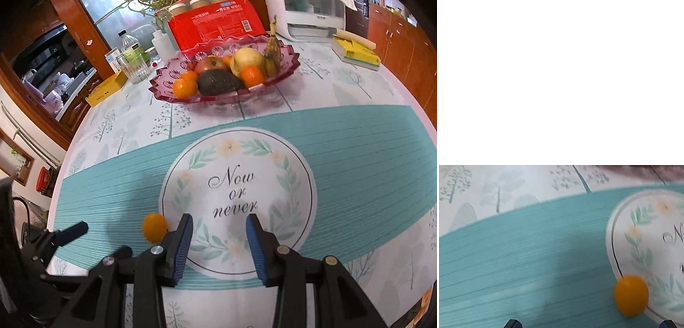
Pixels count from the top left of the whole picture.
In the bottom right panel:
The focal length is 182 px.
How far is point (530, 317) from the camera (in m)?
0.164
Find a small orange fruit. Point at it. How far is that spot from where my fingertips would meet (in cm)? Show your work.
Where the fingertips would meet: pixel (588, 319), depth ≈ 13.1 cm
Small orange fruit: pixel (631, 296), depth ≈ 14.8 cm
Ahead = object depth - fingertip depth = 14.8 - 13.1 = 1.7 cm
Right of the fingertips ≈ 3.6 cm
Down from the fingertips ≈ -1.5 cm
Distance = sqrt(ahead^2 + right^2 + down^2) = sqrt(1.7^2 + 3.6^2 + (-1.5)^2) = 4.3 cm
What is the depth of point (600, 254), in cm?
19.4
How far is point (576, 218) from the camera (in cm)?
21.3
